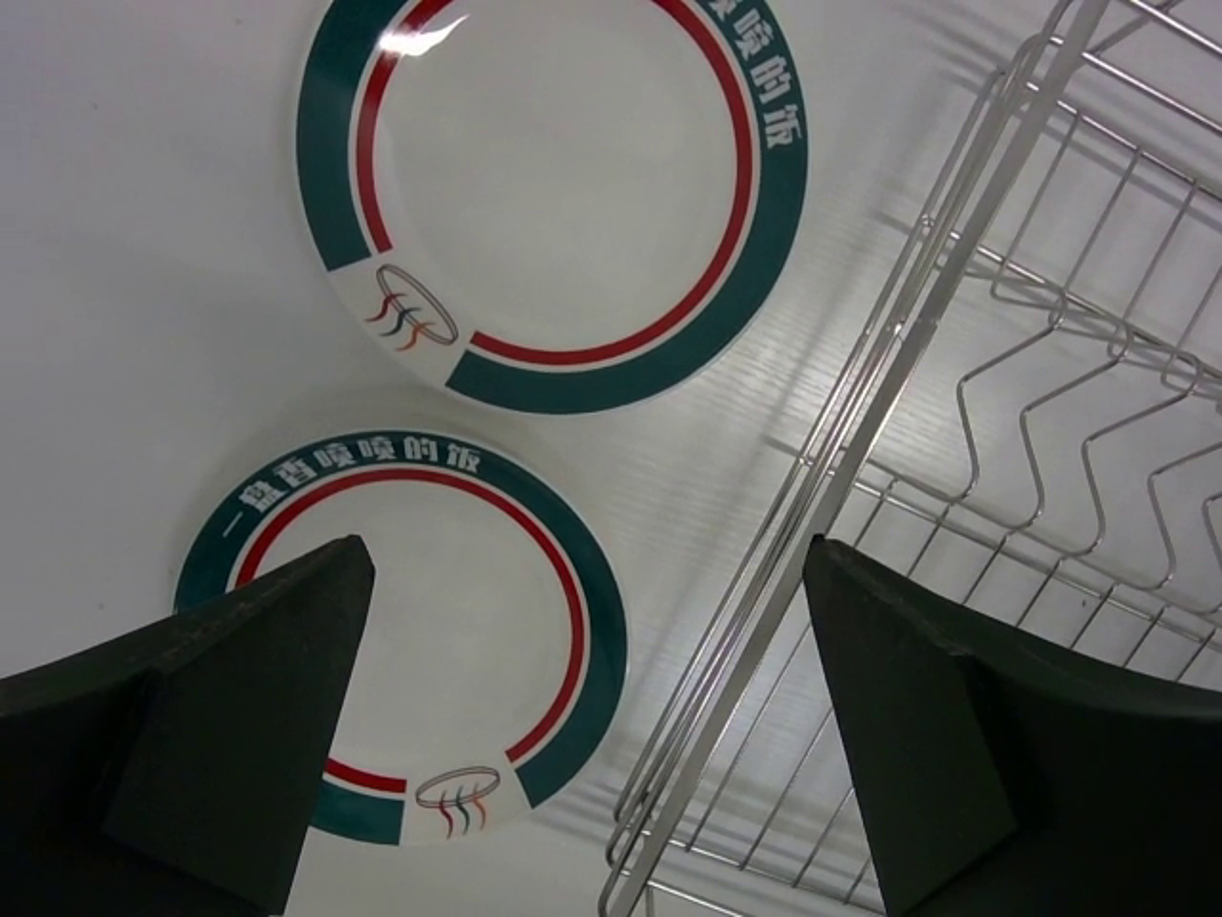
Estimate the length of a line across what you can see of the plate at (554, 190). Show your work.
Physical size ≈ 19.6 cm
Opposite edges: (304, 206), (800, 206)
Size in the image = 800 - 304 = 496 px
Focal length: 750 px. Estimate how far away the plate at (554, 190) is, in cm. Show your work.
Distance = focal length · physical size / size in the image = 750 · 19.6 / 496 = 29.6 cm
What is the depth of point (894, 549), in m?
0.354
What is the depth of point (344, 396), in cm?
32.1
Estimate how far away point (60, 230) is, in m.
0.300
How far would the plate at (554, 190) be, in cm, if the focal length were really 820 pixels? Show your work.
Distance = focal length · physical size / size in the image = 820 · 19.6 / 496 = 32.4 cm
